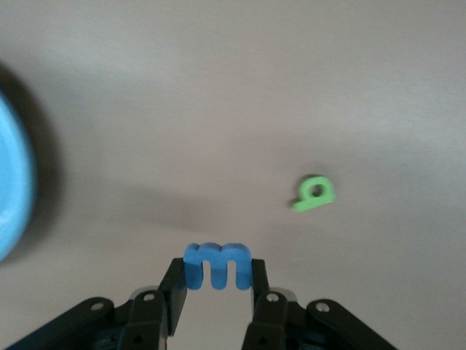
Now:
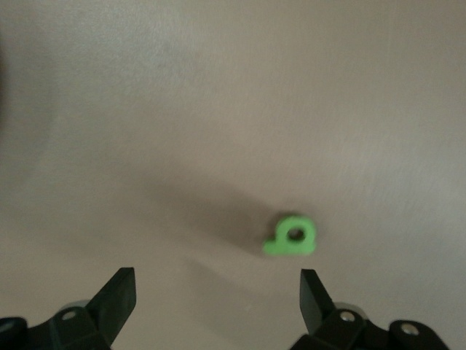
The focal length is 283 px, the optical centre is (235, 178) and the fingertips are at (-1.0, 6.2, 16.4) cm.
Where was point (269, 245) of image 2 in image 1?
[297, 204]
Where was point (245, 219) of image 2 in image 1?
[273, 190]
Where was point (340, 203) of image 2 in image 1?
[344, 156]
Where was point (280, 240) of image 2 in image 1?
[305, 199]
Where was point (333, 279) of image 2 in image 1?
[355, 215]
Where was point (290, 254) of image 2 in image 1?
[317, 205]
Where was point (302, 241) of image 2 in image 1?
[323, 194]
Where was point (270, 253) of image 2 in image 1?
[300, 210]
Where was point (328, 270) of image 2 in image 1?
[350, 209]
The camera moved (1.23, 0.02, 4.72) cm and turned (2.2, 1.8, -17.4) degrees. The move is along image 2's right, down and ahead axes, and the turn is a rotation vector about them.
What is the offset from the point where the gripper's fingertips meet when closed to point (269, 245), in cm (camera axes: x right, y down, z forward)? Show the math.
Match in image 1: (297, 204)
Lens distortion: small
With the camera's turn undone = (297, 204) rotated by (-2.2, -1.8, 17.4) degrees = (276, 231)
Shift in y = 231 - 245 = -14 px
Pixels from centre = 231 - 178 = 53 px
Depth = (focal length × move down - pixels from centre × move ahead) / shift = (283 × 0.02 - 53 × 4.72) / (-14) = (5.66 - 250.16) / (-14) = -244.5 / (-14) = 17.5 cm
Right of the camera = (x - centre x) × depth / focal length = (269 - 235) × 17.5 / 283 = 2.1 cm
Down from the camera = (y - centre y) × depth / focal length = (245 - 178) × 17.5 / 283 = 4.1 cm
Offset = (right, down, depth) - fingertips = (2.1, 4.1, 17.5) - (-1.0, 6.2, 16.4) = (3.1, -2.1, 1.1) cm
Would the fingertips close on that exact spot? no
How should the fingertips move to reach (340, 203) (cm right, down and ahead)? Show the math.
Match in image 1: (344, 156)
Lens distortion: small
With the camera's turn undone = (344, 156) rotated by (-2.2, -1.8, 17.4) degrees = (334, 199)
Shift in x = 334 - 340 = -6 px, too small to triangulate
Depth by eye ≈ 17.7 cm
Right of the camera = (x - centre x) × depth / focal length = (340 - 235) × 17.7 / 283 = 6.6 cm
Down from the camera = (y - centre y) × depth / focal length = (203 - 178) × 17.7 / 283 = 1.6 cm
Offset = (right, down, depth) - fingertips = (6.6, 1.6, 17.7) - (-1.0, 6.2, 16.4) = (7.6, -4.6, 1.3) cm
Would the fingertips close on that exact spot? no
